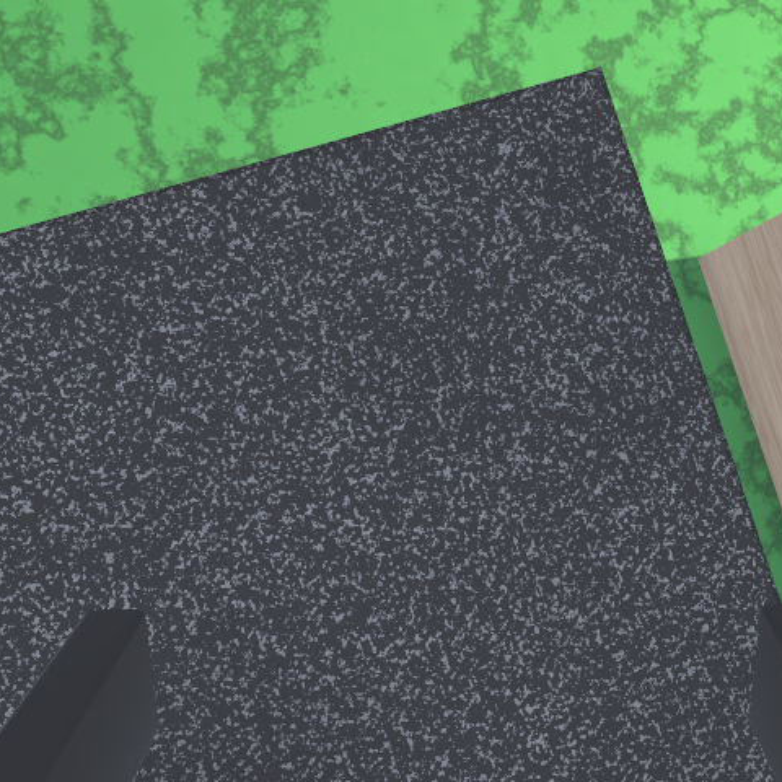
Input: The surface at (x=253, y=175): offset from the fingertips, in the hand frame? Reply in plain English.
Output: My fingers reach the surface at (x=253, y=175) once I move 4.8 cm left, 4.9 cm up and 12.7 cm forward.
Input: What is the current distance between the fingertips and the surface at (x=349, y=582)? Reply in plain English.
Output: The Euclidean distance from the gripper fingertips to the surface at (x=349, y=582) is 10.7 cm.
Input: In the direction the gripper is pointing, how far off is the surface at (x=496, y=644)? Reply in plain English.
Output: The approach-axis offset between the TCP and the surface at (x=496, y=644) is 9.4 cm.
Input: Which way is the surface at (x=496, y=644) from the fingertips, left or right, and how far? Reply in plain English.
Output: The left-right offset of the surface at (x=496, y=644) with respect to the end effector is 0.8 cm right.
